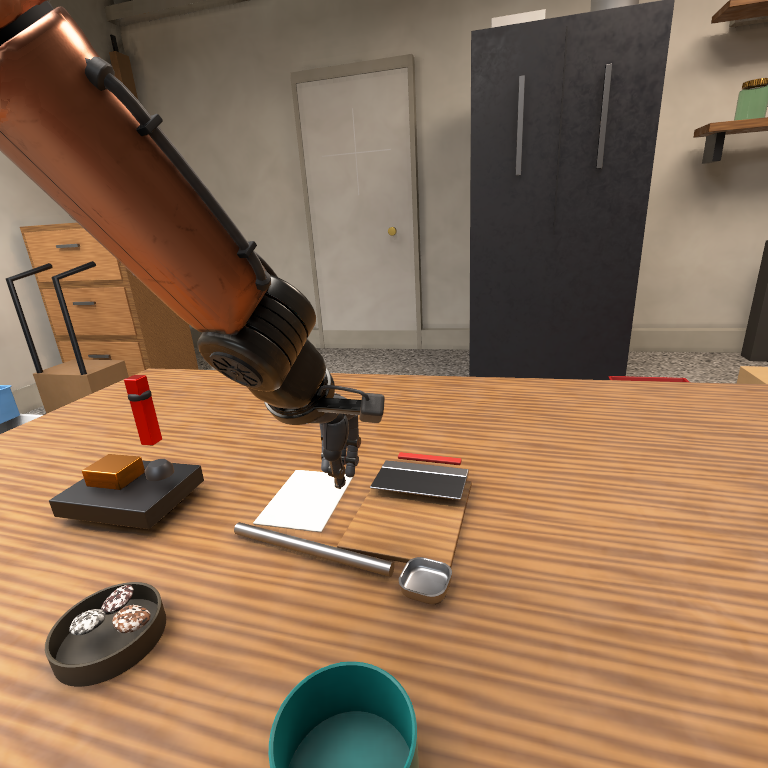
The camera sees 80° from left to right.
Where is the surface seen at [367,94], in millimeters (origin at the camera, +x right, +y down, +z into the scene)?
(-130, -2281, 3576)

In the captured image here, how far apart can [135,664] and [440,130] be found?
397.4 centimetres

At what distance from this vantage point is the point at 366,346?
4323 millimetres

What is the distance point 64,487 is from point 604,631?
0.792m

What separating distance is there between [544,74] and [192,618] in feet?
9.874

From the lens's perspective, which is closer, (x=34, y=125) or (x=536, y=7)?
(x=34, y=125)

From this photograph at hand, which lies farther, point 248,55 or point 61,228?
point 248,55

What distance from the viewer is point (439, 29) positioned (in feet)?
11.089

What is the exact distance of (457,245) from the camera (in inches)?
152.74

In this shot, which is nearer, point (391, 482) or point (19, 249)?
point (391, 482)

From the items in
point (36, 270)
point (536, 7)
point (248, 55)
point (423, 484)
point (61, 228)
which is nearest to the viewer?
point (423, 484)

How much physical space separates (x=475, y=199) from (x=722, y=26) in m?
2.078

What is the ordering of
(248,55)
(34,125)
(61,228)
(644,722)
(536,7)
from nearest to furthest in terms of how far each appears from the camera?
(34,125) → (644,722) → (61,228) → (536,7) → (248,55)

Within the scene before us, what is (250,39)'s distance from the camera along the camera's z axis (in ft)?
12.197

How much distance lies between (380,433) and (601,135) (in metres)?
2.521

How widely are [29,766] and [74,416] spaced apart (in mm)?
830

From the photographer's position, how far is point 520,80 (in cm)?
251.2

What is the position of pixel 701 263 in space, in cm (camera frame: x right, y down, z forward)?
(244.0, -92.6, 348.9)

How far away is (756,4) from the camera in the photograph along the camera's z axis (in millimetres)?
2655

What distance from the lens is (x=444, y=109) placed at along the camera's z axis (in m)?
3.552

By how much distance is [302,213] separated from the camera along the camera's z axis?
4111 millimetres

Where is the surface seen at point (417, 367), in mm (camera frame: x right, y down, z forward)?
(273, -134, 3700)

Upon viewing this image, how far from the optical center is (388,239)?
154.54 inches
